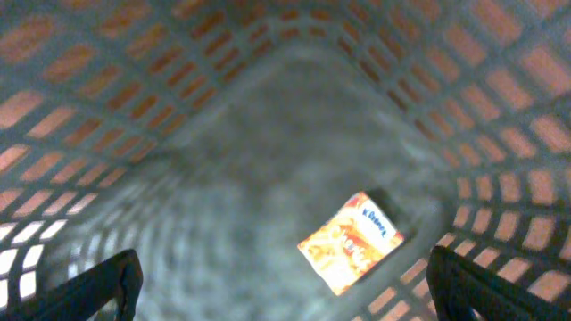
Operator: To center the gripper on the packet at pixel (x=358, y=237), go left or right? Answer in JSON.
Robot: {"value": "right"}
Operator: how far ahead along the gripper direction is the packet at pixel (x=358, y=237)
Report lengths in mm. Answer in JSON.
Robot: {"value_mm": 117}
